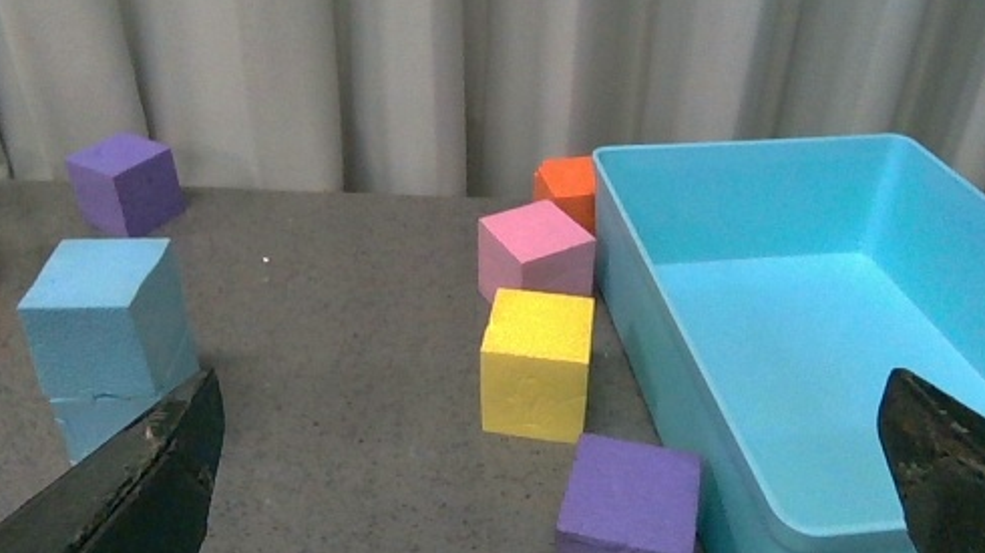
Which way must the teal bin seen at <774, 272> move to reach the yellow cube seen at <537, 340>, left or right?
Left

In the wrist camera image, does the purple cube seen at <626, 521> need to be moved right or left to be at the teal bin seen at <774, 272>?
Right

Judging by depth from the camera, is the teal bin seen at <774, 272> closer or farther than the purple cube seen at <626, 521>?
Farther

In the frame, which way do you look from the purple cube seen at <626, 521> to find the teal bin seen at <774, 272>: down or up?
Up

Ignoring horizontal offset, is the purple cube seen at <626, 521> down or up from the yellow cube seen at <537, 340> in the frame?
Down

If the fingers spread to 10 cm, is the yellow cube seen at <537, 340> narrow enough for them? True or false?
True

